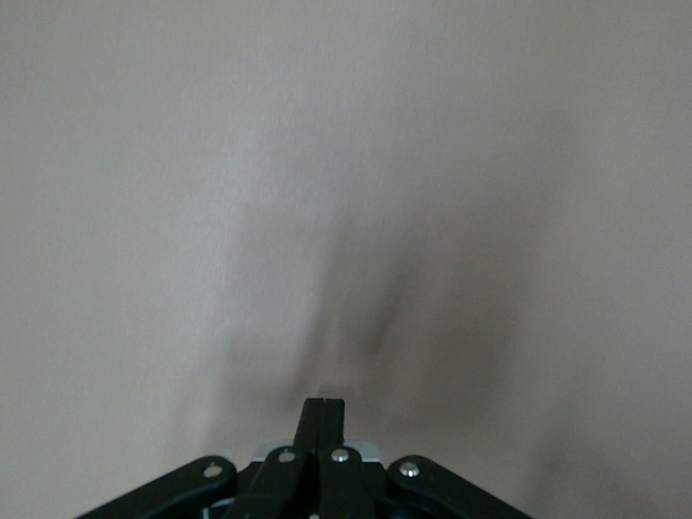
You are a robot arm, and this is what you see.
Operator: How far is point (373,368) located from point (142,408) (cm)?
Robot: 10
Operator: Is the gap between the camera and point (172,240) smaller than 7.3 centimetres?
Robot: No
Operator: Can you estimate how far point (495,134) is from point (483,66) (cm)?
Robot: 3
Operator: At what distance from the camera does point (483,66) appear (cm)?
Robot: 17
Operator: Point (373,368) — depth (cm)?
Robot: 18
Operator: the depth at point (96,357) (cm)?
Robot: 17
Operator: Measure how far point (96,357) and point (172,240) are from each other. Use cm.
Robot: 6
